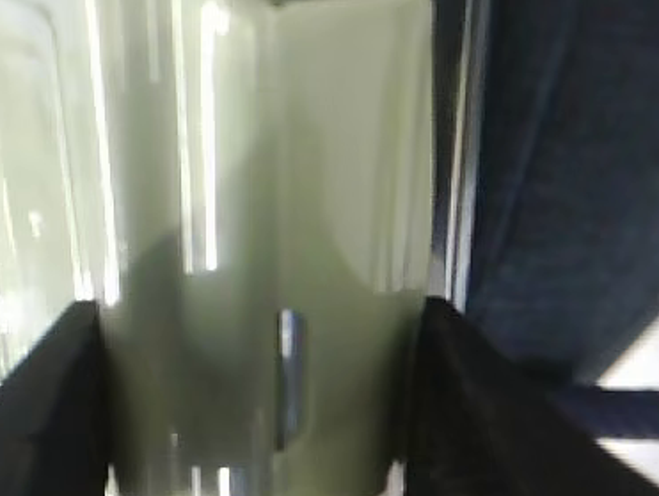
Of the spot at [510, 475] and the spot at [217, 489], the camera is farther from the spot at [217, 489].
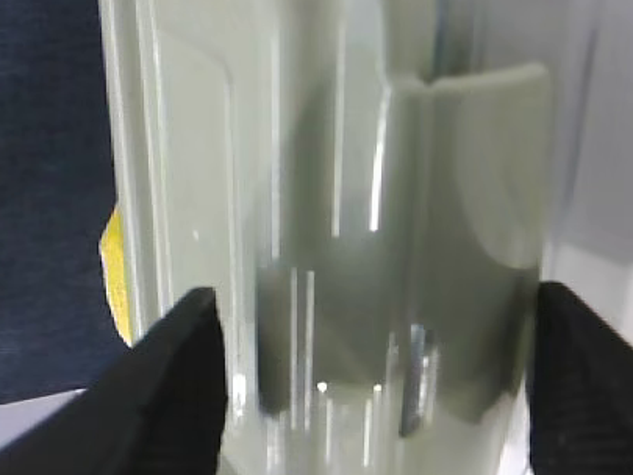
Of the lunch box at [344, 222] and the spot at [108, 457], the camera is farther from the lunch box at [344, 222].
